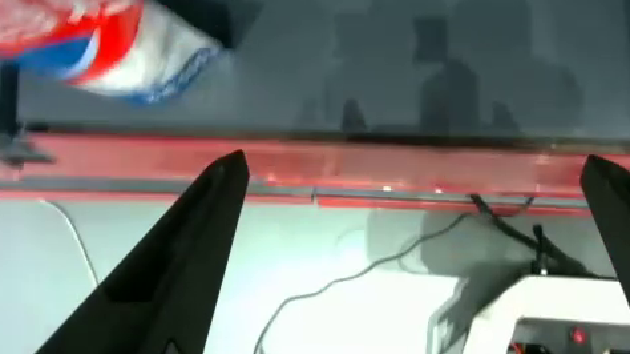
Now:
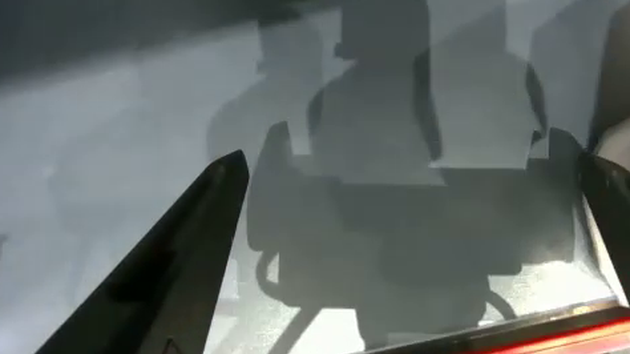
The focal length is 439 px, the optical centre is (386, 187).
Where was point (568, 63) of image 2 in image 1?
out of view
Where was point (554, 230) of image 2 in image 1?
[619, 90]
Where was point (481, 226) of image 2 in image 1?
[571, 75]
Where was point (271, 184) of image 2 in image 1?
[441, 13]
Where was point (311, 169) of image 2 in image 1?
[470, 10]
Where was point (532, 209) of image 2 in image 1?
[608, 72]
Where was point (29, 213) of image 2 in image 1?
out of view
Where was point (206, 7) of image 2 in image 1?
out of view
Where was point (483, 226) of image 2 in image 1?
[572, 75]
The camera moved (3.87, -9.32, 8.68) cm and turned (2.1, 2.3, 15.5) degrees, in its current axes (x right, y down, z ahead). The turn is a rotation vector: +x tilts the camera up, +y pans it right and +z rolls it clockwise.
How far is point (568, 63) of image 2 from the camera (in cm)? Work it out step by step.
Same point in image 1: out of view, so can't triangulate
Depth by eye ~ 16.8 cm
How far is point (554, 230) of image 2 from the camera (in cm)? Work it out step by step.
Same point in image 1: (619, 90)
Lens distortion: small
With the camera's turn undone = (619, 90) rotated by (-2.1, -2.3, -15.5) degrees = (564, 54)
Disparity in y = 54 - 230 = -176 px
Pixels from centre = 54 - 187 = -133 px
Depth = (focal length * move down - pixels from centre * move ahead) / disparity = (439 * (-9.32) - (-133) * 8.68) / (-176) = (-4091.48 - (-1154.44)) / (-176) = -2937.04 / (-176) = 16.7 cm
